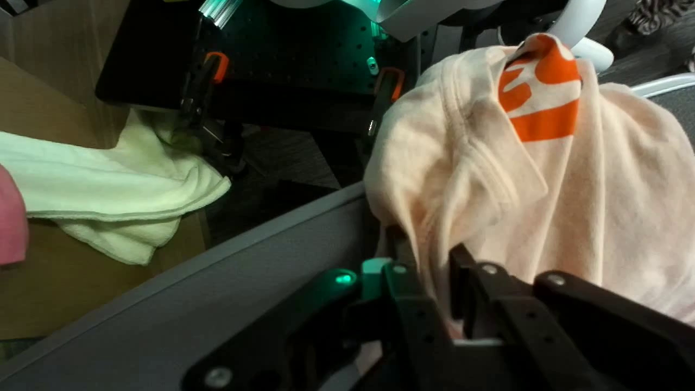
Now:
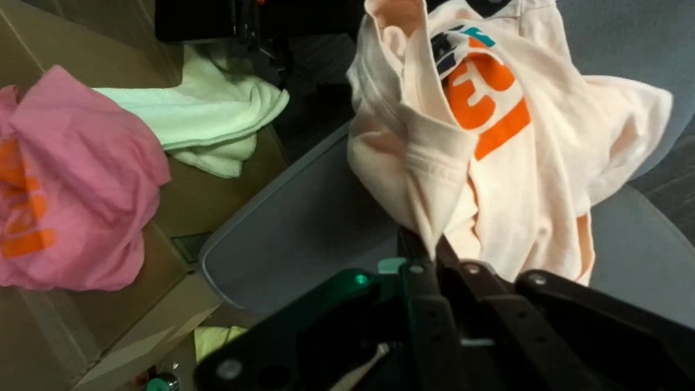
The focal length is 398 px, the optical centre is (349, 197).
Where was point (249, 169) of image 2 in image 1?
[162, 257]
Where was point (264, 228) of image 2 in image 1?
[91, 363]
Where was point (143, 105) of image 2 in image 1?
[42, 160]
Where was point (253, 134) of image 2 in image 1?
[175, 219]
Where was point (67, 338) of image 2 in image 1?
out of view
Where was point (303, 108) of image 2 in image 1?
[258, 200]
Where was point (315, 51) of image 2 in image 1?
[285, 147]
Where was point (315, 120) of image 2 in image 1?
[270, 214]
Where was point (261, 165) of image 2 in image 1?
[178, 255]
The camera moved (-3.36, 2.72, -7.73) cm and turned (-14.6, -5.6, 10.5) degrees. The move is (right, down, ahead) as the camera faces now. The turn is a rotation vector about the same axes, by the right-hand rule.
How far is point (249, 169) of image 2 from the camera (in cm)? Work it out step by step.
In image 1: (162, 257)
Lens distortion: small
With the camera's turn undone = (162, 257) rotated by (14.6, 5.6, -10.5) degrees = (214, 183)
Shift in x = 214 - 249 = -35 px
Pixels from centre = 214 - 349 = -135 px
Depth = (focal length * move right - pixels from centre * move ahead) / shift = (398 * (-3.36) - (-135) * (-7.73)) / (-35) = (-1337.28 - 1043.55) / (-35) = -2380.83 / (-35) = 68.0 cm
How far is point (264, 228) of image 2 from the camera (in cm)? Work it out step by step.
In image 1: (91, 363)
Lens distortion: small
With the camera's turn undone = (91, 363) rotated by (14.6, 5.6, -10.5) degrees = (181, 283)
Shift in x = 181 - 264 = -83 px
Pixels from centre = 181 - 349 = -168 px
Depth = (focal length * move right - pixels from centre * move ahead) / shift = (398 * (-3.36) - (-168) * (-7.73)) / (-83) = (-1337.28 - 1298.64) / (-83) = -2635.92 / (-83) = 31.8 cm
